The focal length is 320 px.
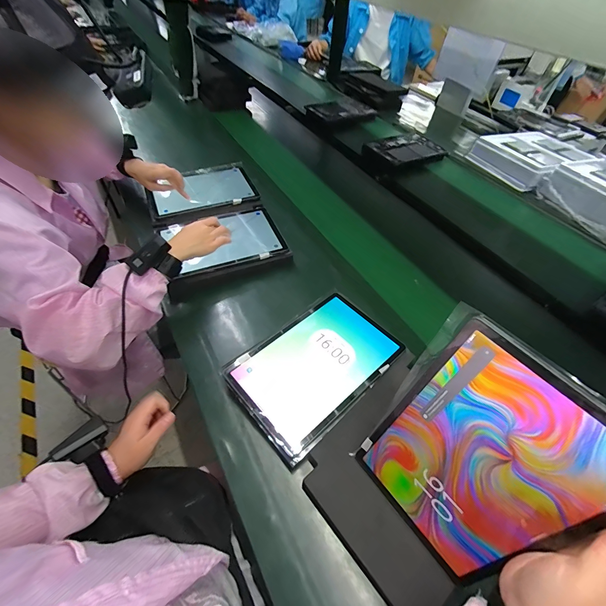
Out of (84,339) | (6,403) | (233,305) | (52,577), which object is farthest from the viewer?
(6,403)

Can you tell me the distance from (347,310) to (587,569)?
1.954 ft

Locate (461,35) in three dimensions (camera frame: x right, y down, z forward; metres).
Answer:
(0.603, -1.015, 1.198)

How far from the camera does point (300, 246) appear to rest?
0.685 meters

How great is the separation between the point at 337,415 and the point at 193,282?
36.6cm

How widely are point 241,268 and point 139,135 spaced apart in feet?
2.665

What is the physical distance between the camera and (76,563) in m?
0.254

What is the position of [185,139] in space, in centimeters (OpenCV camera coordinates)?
(-49.8, -69.2, 133.2)

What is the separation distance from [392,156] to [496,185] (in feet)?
1.189

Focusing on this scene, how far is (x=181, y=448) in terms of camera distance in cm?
117.0

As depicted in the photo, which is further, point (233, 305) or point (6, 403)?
point (6, 403)

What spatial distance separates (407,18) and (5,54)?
6.812 feet

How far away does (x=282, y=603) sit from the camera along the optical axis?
35.3 centimetres

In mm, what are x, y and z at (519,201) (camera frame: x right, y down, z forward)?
(680, -318, 991)

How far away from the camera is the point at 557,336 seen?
74.5 centimetres

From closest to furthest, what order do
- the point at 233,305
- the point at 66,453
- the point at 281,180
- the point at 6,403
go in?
the point at 66,453 → the point at 233,305 → the point at 281,180 → the point at 6,403

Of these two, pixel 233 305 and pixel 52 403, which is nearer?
pixel 233 305

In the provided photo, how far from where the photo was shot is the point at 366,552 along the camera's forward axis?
0.386 m

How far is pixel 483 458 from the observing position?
11.71 inches

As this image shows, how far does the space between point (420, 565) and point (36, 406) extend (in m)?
1.459

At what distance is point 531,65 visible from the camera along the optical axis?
1.325 metres

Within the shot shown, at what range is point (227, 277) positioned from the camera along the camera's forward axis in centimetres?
63.3

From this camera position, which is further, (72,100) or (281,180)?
(281,180)
